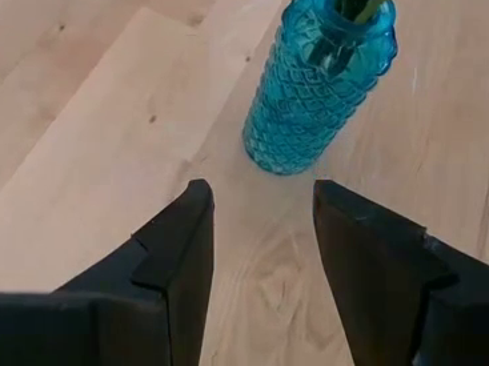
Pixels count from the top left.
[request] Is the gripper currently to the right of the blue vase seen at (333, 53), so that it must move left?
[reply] no
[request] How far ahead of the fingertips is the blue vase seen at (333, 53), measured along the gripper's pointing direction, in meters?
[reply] 0.088 meters
